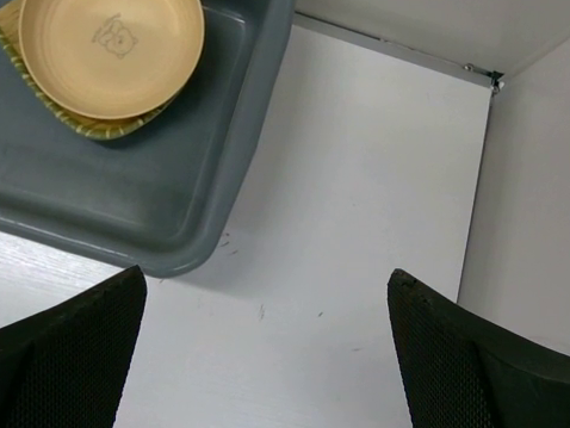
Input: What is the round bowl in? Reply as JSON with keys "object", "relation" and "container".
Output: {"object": "round bowl", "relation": "in", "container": "grey tray"}
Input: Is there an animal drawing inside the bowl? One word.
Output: Yes
Input: Find the depth of the spot at pixel (344, 187). In centimeters, please.
Output: 57.5
Input: Camera-to-spot at pixel (197, 392) range in centimeters?
Output: 51.0
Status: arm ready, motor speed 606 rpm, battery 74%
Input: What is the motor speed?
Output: 606 rpm
Input: Measure the spot at pixel (465, 101) to the bin at (249, 113), straight line. In centimeters, please.
Output: 34.5
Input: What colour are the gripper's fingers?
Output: Black
Input: The bin at (249, 113) nearer to the lens than the spot at pixel (465, 101)? Yes or no?
Output: Yes
